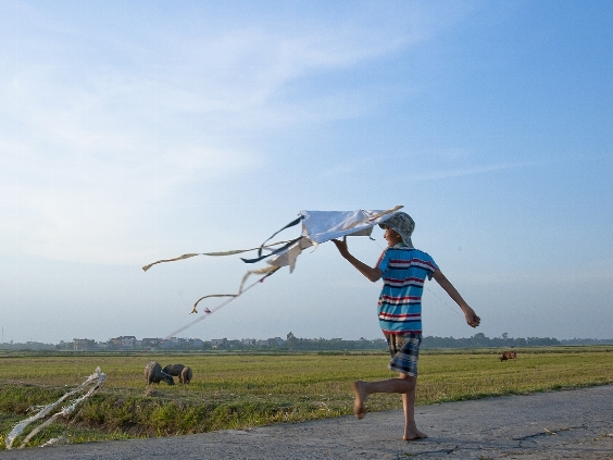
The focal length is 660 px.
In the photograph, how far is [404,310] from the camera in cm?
559

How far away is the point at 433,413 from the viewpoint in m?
7.89

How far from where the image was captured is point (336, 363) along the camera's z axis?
39.4 metres

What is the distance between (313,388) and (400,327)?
12.7 meters

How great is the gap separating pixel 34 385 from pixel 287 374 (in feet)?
32.1

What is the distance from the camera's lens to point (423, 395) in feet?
39.7

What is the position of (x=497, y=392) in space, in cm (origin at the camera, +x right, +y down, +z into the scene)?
(289, 247, 1027)

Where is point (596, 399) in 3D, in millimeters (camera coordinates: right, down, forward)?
(4057, 2397, 9600)

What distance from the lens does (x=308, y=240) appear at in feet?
15.2

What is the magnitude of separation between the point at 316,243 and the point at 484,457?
220 cm

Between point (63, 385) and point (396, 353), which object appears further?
point (63, 385)

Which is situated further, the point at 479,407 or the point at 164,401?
the point at 164,401

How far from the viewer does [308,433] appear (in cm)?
644

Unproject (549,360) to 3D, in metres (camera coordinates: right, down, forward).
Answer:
(14.05, 7.63, 39.51)

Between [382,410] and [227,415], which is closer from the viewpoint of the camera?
[382,410]

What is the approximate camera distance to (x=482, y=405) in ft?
28.9

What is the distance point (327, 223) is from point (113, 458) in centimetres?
246

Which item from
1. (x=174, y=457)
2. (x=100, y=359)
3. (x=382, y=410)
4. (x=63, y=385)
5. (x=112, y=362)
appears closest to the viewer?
(x=174, y=457)

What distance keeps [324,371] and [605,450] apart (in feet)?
76.9

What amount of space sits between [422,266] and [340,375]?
19524 millimetres

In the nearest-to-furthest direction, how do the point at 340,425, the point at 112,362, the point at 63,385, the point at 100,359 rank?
the point at 340,425 < the point at 63,385 < the point at 112,362 < the point at 100,359

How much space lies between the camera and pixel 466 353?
66.3m

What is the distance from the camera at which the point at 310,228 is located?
15.8ft
